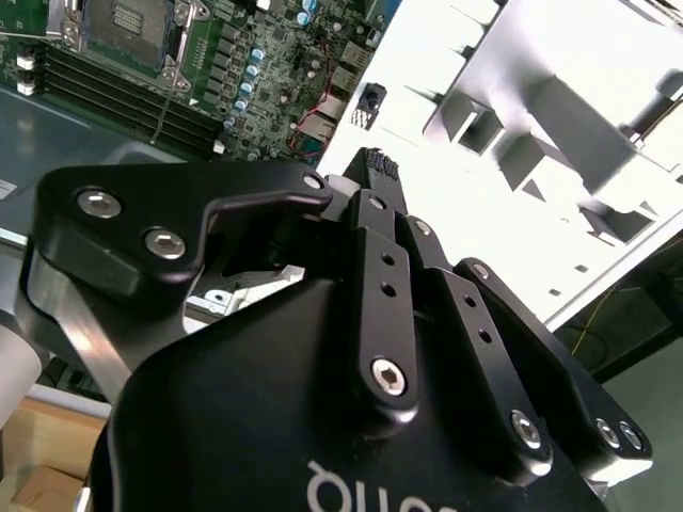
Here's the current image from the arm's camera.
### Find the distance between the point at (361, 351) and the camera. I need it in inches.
Its depth is about 2.8 inches.

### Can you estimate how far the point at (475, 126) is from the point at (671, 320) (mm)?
Roughly 1399 millimetres in a straight line.

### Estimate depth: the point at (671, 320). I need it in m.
Depth: 1.322 metres.

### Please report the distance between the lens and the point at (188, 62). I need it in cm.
Depth: 31.2 centimetres.

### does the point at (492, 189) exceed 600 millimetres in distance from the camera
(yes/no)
No

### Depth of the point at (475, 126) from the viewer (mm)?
Its depth is about 337 millimetres.

